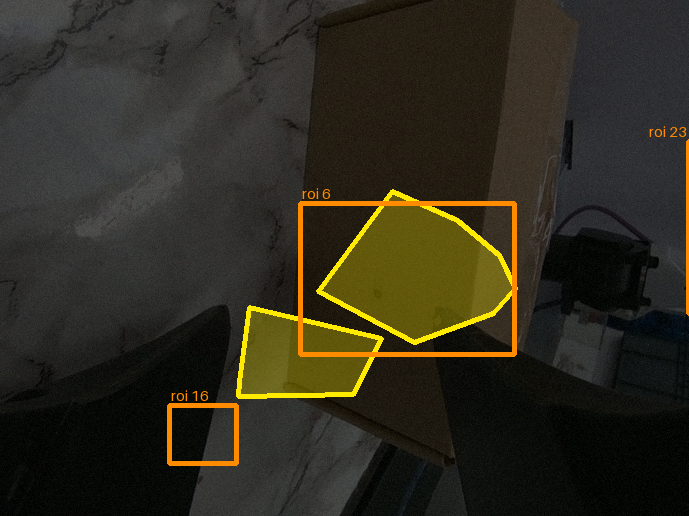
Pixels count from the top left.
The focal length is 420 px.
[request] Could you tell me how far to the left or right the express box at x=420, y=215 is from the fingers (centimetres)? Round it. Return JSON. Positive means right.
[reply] {"right_cm": 4}
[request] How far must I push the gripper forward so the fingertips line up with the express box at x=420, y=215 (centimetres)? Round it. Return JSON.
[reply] {"value_cm": 4}
